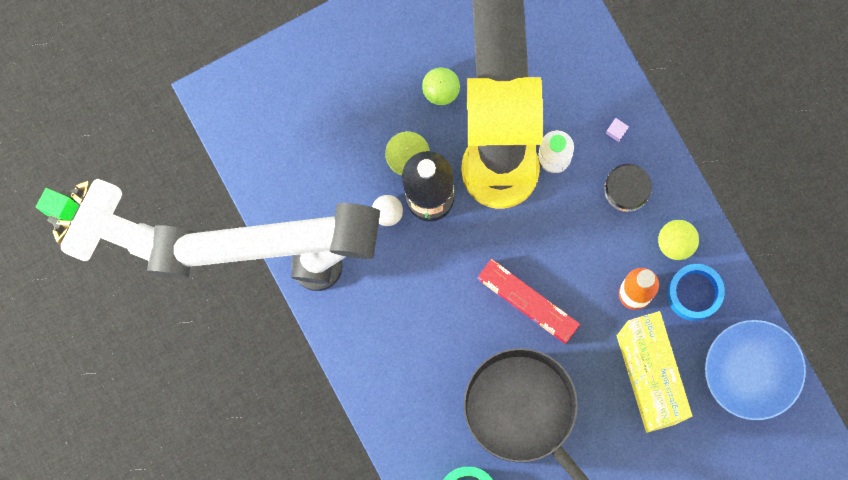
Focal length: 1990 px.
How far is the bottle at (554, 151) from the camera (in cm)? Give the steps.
Actual span: about 5.7 cm
Opposite edges: (540, 148), (571, 155)
Apparent span = sqrt((571 - 540)^2 + (155 - 148)^2) = 32 px
Depth = focal length * actual span / apparent span = 1990 * 5.7 / 32 = 354.5 cm
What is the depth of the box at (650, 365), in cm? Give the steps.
Actual span: about 18.7 cm
Opposite edges: (636, 318), (669, 425)
Apparent span = sqrt((669 - 636)^2 + (425 - 318)^2) = 112 px
Depth = focal length * actual span / apparent span = 1990 * 18.7 / 112 = 332.3 cm
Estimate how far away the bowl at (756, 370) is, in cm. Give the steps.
Actual span: about 17.7 cm
Opposite edges: (705, 370), (805, 370)
Apparent span = 805 - 705 = 100 px
Depth = focal length * actual span / apparent span = 1990 * 17.7 / 100 = 352.2 cm
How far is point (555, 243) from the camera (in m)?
3.645
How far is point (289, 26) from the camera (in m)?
3.715
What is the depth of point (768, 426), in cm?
358.9
